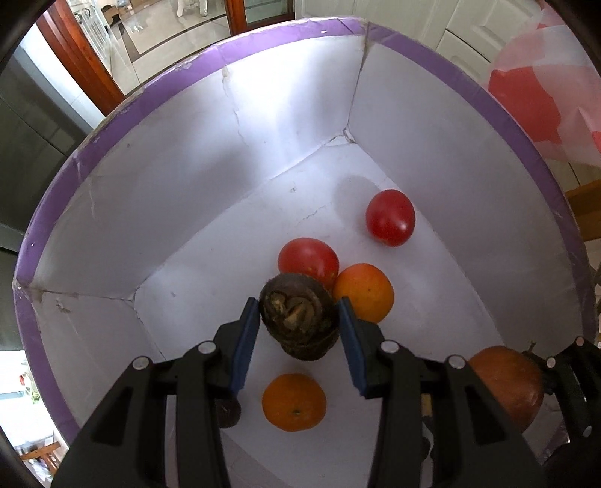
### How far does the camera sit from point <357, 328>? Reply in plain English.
3.4 inches, roughly.

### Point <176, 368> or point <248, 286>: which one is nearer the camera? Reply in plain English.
Point <176, 368>, I think.

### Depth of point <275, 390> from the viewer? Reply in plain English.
Looks like 4.7 inches.

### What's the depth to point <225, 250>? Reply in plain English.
6.3 inches or so.

